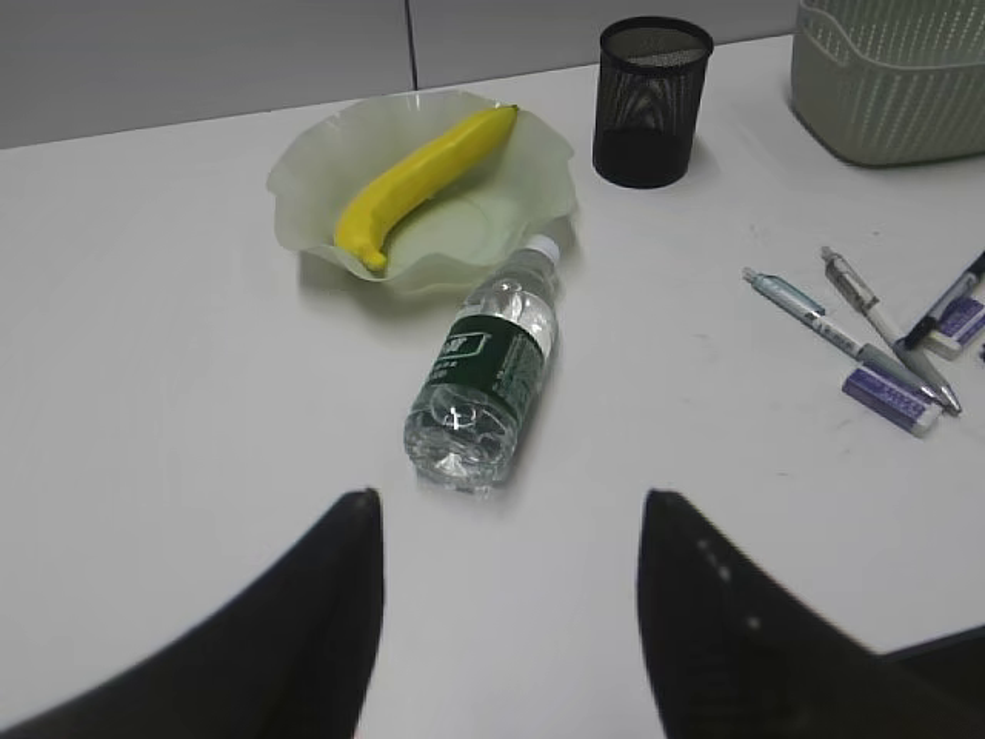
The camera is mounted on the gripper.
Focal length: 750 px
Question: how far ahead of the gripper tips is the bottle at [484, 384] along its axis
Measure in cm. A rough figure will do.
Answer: Looks like 26 cm.

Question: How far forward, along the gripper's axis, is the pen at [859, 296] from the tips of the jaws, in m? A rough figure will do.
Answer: It's 0.37 m.

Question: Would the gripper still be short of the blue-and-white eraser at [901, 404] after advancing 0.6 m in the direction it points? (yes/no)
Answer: No

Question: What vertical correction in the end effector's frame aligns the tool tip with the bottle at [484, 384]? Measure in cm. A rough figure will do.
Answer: In gripper coordinates, the vertical correction needed to align with the bottle at [484, 384] is 8 cm down.

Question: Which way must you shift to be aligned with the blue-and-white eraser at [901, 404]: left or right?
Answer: right

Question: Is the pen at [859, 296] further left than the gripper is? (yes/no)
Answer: No

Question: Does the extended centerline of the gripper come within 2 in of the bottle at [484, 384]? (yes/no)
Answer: No

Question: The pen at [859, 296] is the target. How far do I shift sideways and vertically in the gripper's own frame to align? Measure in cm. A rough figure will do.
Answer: The in-plane displacement from the gripper axis to the pen at [859, 296] amounts to 23 cm to the right and 7 cm down.

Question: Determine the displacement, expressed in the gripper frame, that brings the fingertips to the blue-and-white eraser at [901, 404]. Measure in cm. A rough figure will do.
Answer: The gripper should go 23 cm to the right, 11 cm down and 29 cm forward.

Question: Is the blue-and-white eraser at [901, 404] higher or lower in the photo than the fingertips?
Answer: The blue-and-white eraser at [901, 404] is higher in the photo.

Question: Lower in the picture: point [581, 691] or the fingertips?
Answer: Point [581, 691] is lower in the picture.

